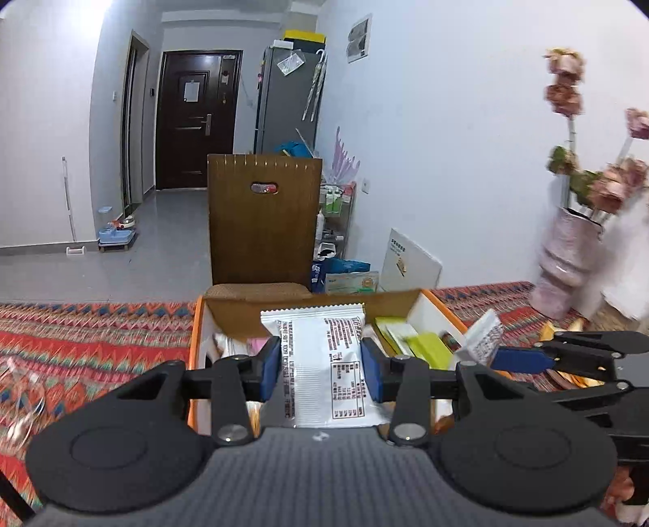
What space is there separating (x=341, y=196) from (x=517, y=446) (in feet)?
6.304

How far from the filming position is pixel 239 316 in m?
0.381

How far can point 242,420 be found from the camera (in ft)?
0.211

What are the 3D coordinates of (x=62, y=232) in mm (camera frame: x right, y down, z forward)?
(-2232, -324, 1874)

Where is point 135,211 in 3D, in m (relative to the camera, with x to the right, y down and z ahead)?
(-2.188, -0.682, 3.014)

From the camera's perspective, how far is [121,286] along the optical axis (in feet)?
5.600

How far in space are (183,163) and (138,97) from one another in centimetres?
129.6

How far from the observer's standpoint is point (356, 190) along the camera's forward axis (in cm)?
188.7

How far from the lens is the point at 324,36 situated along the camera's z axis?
7.543 ft

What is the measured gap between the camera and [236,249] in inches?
39.56

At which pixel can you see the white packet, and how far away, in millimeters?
[324, 365], 139 millimeters

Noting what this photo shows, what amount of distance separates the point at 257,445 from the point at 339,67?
258.2 cm

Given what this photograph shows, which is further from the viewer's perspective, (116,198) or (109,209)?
(116,198)

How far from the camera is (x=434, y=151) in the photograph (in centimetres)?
113.5

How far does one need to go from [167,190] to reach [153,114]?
3.814 feet

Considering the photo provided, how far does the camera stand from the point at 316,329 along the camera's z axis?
15.1 centimetres

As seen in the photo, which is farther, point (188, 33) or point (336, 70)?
point (188, 33)

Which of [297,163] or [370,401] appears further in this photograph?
[297,163]
